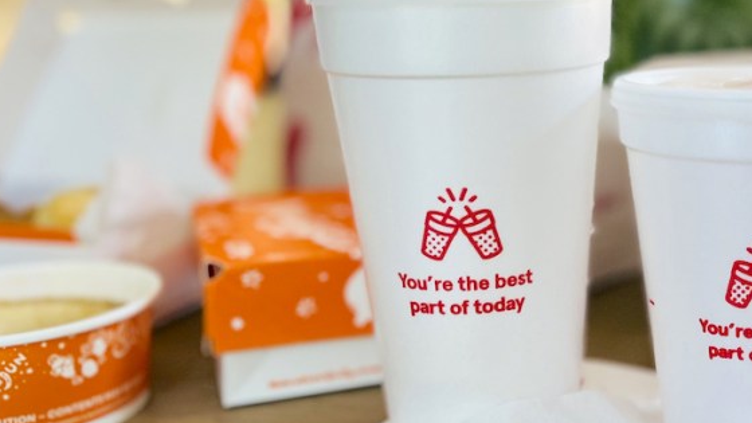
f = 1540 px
> Check: the orange takeout box at 284,297 nearer than 20 centimetres to camera?
No.
> How far does pixel 696,143 lie from the point of view of this shot? (Unit: centimetres) Round it.
About 48 centimetres.
> Looking at this photo, what's the depth of pixel 724,228? (Unit: centimetres) Round it.
About 48 centimetres.
> Find the distance between pixel 450,86 and the camera. (Unit: centimetres) Round it.
About 50 centimetres.
> How far is pixel 724,228 to the orange takeout box at 284,297? (Unit: centimetres) Round it.
About 19 centimetres.
> Is pixel 304,259 less than 100 centimetres out from the lens?
Yes.
> Give the 3D distance separating pixel 696,143 and pixel 304,259. (Unit: centimetres) Round it.
About 18 centimetres.
